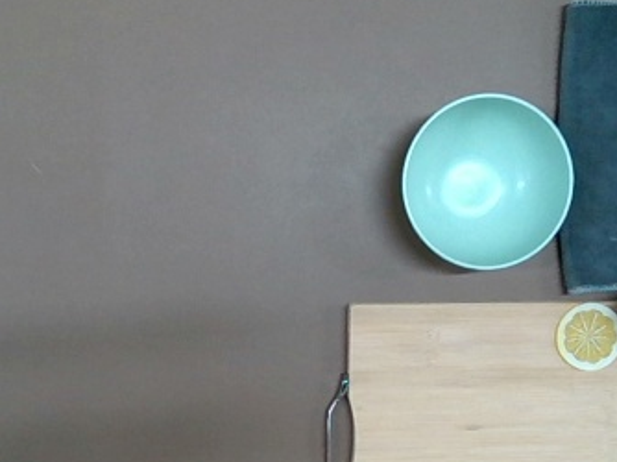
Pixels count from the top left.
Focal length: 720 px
From this vantage point, how far off is the cutting board at 497,442?
Answer:
60cm.
In this picture, how far from the camera is the point at 257,165?
Answer:
60cm.
Say how far the point at 593,254 is from the point at 486,440.
Answer:
18cm.
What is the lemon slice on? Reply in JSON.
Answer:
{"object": "lemon slice", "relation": "on", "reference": "wooden cutting board"}
Find the real distance, not the image one, between the cutting board at 497,442 and the point at 468,344.
Answer:
9cm.
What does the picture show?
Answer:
A brown surface seen from above holds a pale green bowl, a dark blue cloth, and a wooden board with a yellow lemon-slice-shaped item on it.
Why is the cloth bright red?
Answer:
The cloth isn't red; it's dark blue.
